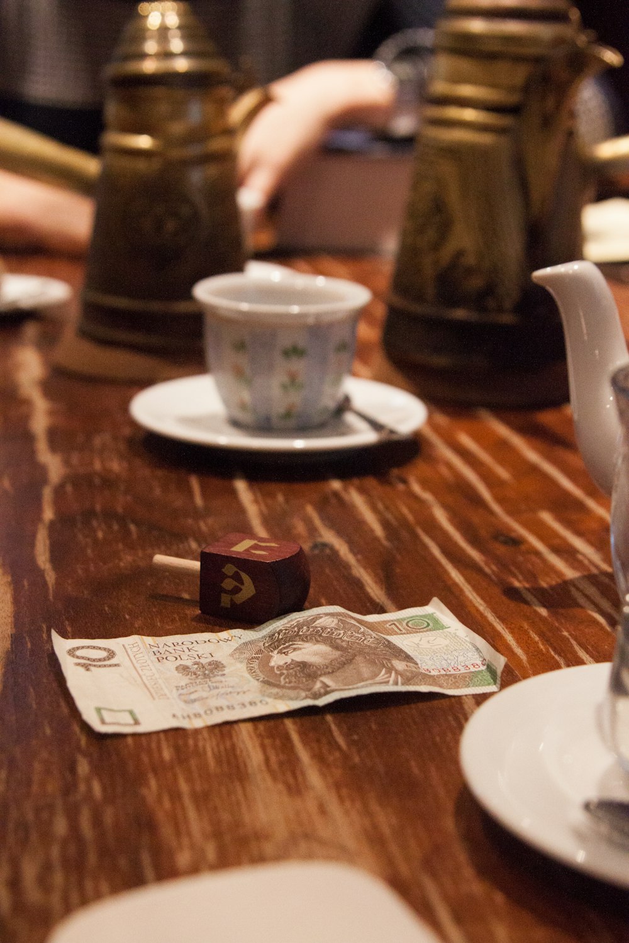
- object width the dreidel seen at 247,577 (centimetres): 2.5
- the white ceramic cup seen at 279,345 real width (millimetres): 58
